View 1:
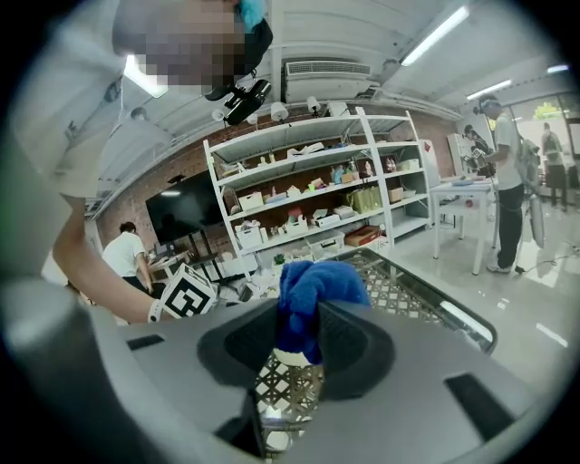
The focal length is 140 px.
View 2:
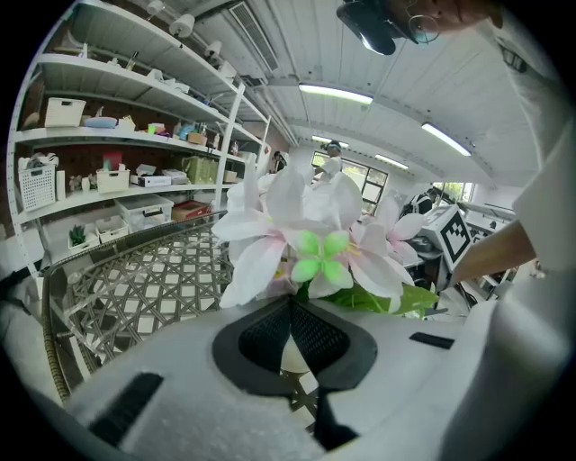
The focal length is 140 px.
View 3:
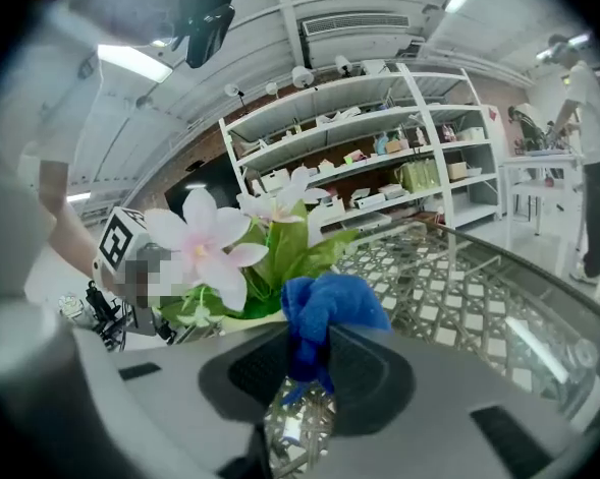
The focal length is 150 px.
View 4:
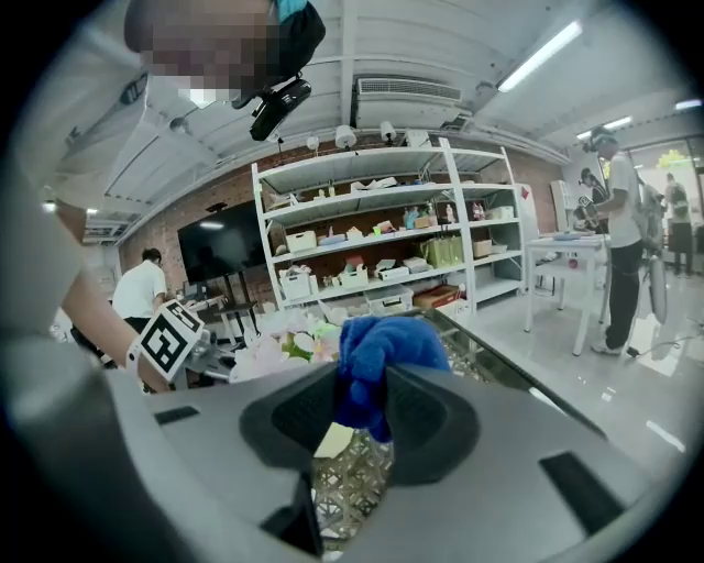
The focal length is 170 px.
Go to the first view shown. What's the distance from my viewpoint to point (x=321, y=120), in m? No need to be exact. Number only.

1.3

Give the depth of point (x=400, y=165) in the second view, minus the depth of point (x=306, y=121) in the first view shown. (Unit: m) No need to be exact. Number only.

2.2

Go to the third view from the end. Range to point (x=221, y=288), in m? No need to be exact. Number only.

0.2

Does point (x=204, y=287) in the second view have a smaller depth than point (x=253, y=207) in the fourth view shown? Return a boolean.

true

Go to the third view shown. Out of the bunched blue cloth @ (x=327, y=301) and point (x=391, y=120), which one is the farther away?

point (x=391, y=120)

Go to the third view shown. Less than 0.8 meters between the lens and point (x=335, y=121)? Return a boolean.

false

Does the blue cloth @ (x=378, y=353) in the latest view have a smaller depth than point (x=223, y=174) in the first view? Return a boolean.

true

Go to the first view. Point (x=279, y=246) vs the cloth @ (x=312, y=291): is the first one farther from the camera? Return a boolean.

true

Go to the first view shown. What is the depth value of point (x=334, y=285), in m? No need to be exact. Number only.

0.1

